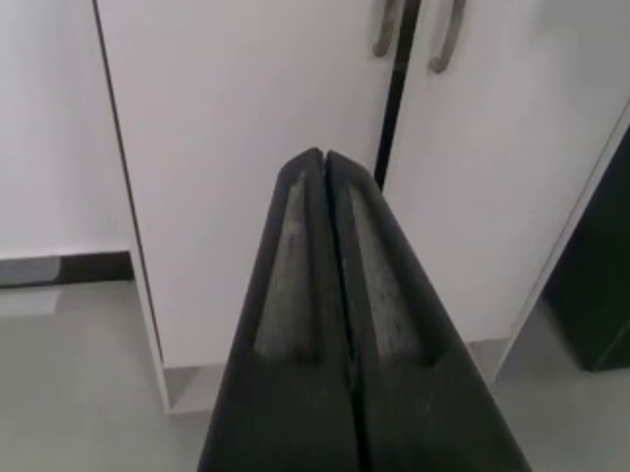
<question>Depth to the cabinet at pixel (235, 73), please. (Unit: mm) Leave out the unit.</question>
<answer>599</answer>
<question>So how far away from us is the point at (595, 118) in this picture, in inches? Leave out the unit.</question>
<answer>29.1</answer>
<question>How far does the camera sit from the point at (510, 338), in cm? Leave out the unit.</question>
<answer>105.7</answer>
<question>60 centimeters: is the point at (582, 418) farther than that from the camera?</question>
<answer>yes</answer>
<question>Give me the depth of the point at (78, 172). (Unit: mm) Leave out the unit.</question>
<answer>945</answer>
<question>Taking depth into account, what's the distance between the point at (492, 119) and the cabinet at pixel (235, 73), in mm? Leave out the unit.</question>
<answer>295</answer>
